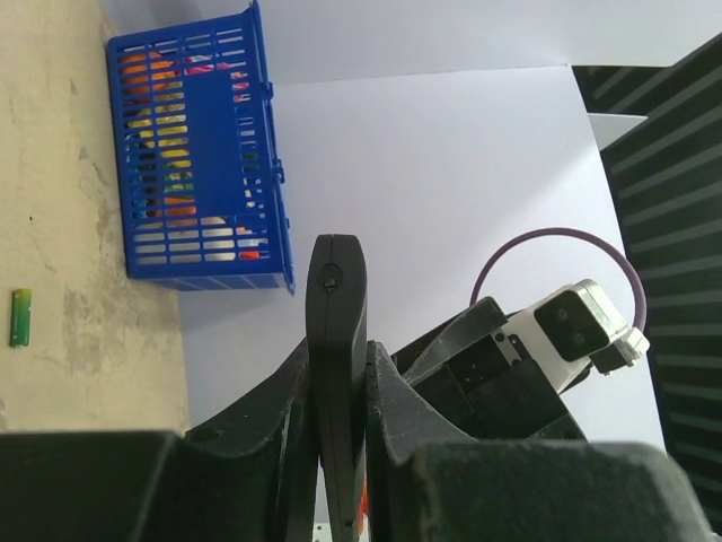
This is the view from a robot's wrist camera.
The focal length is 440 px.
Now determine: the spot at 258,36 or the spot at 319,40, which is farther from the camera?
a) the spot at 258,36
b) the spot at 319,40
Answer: b
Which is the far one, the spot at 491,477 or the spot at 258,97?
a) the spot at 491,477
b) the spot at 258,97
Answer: b
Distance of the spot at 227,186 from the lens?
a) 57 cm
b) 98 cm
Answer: a
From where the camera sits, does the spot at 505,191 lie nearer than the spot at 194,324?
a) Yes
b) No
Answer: b
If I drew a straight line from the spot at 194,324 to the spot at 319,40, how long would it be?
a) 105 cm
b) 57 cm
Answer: b
